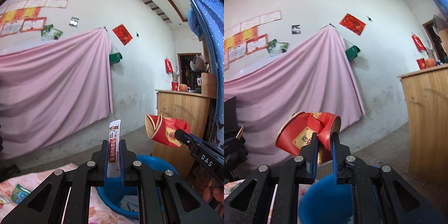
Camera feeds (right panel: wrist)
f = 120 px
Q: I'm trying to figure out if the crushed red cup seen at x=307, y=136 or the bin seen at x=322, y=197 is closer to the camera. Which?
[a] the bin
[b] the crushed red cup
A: [b]
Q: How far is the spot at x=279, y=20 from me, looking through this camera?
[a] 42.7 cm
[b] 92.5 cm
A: [b]
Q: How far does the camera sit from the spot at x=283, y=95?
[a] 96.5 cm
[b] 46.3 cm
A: [a]
